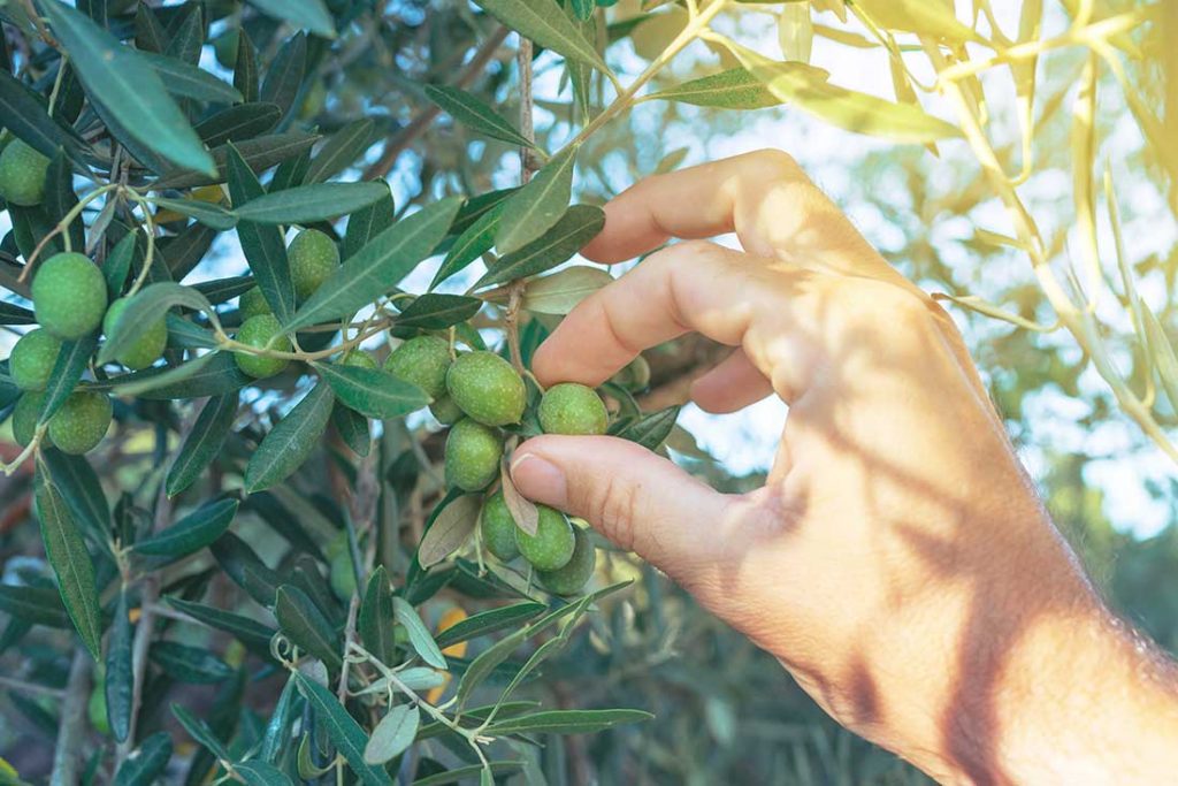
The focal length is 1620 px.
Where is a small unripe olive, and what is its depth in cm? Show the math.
Pixel: (68, 296)
Opposite edges: (64, 252), (74, 338)
Apparent span = √((74 - 64)² + (338 - 252)²) = 87 px
True span ≈ 2.0 cm
Distance from the camera = focal length · true span / apparent span = 1620 · 2.0 / 87 = 37.2 cm
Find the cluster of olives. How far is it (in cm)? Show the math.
Pixel: (258, 312)
Opposite edges: (243, 372), (324, 234)
Apparent span = √((324 - 243)² + (372 - 234)²) = 160 px
True span ≈ 4.3 cm
Distance from the camera = focal length · true span / apparent span = 1620 · 4.3 / 160 = 43.5 cm
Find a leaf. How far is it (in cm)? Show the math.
Pixel: (842, 100)
Opposite edges: (725, 44), (958, 136)
Apparent span = √((958 - 725)² + (136 - 44)²) = 251 px
True span ≈ 5.8 cm
Distance from the camera = focal length · true span / apparent span = 1620 · 5.8 / 251 = 37.4 cm
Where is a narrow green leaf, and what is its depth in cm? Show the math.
Pixel: (260, 242)
Opposite edges: (230, 145), (287, 320)
Apparent span = √((287 - 230)² + (320 - 145)²) = 184 px
True span ≈ 4.6 cm
Distance from the camera = focal length · true span / apparent span = 1620 · 4.6 / 184 = 40.5 cm
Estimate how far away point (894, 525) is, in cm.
43.8
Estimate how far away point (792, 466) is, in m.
0.448
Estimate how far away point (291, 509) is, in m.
0.605
